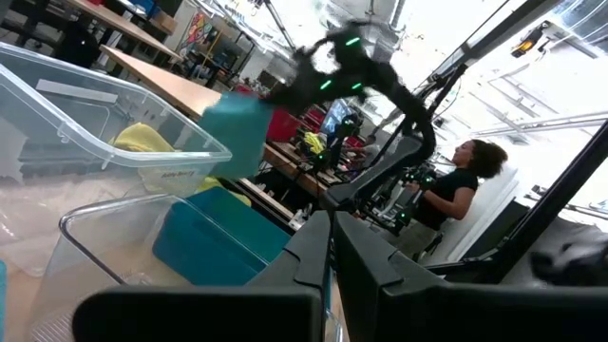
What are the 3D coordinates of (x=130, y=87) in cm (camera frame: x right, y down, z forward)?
(-26.0, -12.7, 45.3)

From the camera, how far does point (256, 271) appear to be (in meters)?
0.38

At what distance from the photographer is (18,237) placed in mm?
279

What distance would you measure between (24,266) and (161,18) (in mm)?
5740

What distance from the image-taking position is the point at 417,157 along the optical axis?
2.511ft

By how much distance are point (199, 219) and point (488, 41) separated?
9.538 feet

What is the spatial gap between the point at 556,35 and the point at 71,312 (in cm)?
450.3

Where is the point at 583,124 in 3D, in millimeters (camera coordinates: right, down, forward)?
(3490, -610, 3822)

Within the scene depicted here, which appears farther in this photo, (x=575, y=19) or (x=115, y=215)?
(x=575, y=19)

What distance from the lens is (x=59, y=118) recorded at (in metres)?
0.23

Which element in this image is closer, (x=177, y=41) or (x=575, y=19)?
(x=575, y=19)

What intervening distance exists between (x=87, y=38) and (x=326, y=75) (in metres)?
3.38

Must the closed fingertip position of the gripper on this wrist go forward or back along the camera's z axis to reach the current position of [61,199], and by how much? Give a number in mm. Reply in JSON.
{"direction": "forward", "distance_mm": 153}

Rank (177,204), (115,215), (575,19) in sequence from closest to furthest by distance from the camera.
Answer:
(115,215), (177,204), (575,19)

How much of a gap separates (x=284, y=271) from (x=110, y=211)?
279mm

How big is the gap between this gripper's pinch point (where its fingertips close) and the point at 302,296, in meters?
0.07

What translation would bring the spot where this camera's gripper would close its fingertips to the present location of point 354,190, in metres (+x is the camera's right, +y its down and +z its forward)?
(0.106, 0.021, 0.627)

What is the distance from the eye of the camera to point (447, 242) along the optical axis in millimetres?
4002

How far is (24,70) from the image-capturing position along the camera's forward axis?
1.023ft

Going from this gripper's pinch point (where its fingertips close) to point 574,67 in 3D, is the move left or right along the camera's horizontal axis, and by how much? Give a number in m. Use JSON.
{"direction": "right", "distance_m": 3.020}

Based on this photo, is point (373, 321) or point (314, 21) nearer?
point (373, 321)

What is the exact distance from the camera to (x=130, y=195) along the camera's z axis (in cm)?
30.7

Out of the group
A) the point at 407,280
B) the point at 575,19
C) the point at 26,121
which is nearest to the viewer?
the point at 407,280

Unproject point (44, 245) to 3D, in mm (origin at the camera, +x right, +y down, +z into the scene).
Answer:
(-243, 67, 283)

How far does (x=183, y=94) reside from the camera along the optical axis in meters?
1.72

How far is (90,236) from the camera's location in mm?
287

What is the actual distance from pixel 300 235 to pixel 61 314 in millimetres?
293
